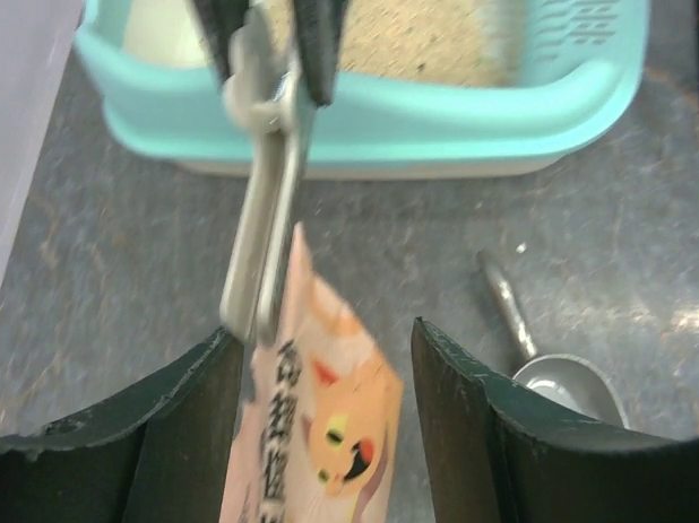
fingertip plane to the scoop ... 4.0 inches.
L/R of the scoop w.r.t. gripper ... Right.
